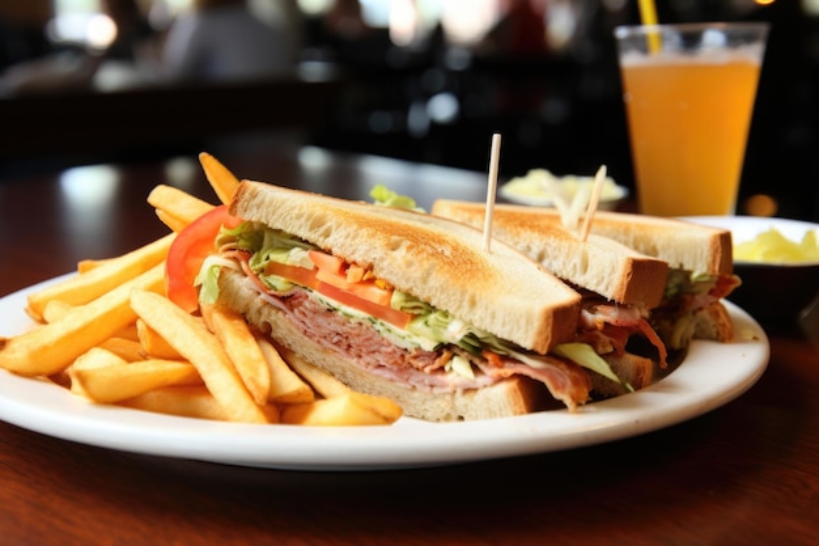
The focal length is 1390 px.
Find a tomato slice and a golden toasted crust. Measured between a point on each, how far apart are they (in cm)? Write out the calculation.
Tomato slice: at (194, 254), depth ≈ 54.0 cm
Golden toasted crust: at (427, 262), depth ≈ 49.1 cm
Offset across the image ≈ 9.0 cm
Depth offset = 54.0 − 49.1 = 4.9 cm
Straight-line distance = √(offset across the image² + depth offset²) = √(9.0² + 4.9²) = 10.2 cm
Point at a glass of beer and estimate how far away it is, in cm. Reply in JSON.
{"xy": [690, 111], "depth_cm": 76.9}
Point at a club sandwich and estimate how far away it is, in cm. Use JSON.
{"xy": [400, 303], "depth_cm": 49.5}
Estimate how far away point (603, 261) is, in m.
0.505
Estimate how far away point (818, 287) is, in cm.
57.9
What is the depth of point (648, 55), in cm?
77.0
